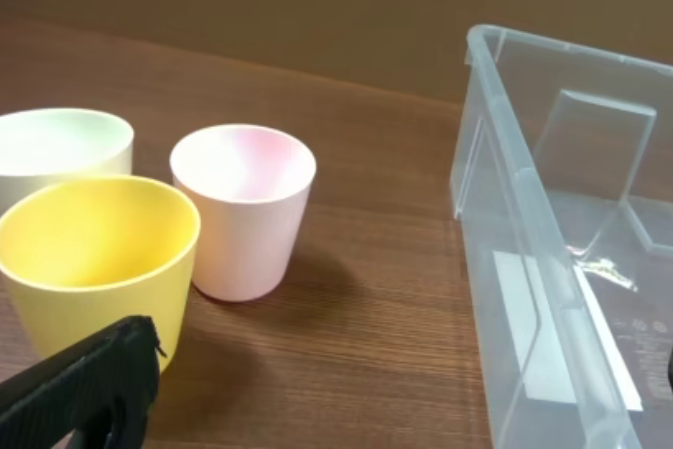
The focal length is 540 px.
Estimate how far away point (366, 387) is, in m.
0.282
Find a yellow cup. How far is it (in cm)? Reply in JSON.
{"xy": [92, 242], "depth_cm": 25.4}
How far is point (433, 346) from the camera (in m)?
0.316
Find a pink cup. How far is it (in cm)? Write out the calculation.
Position in the image: (242, 163)
Edges: (235, 125), (268, 291)
Size in the image = √((268 − 235)² + (291 − 125)²) = 169 px
Physical size ≈ 10.0 cm
Distance = focal length × physical size / size in the image = 540 × 10.0 / 169 = 32.0 cm
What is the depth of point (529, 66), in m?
0.461
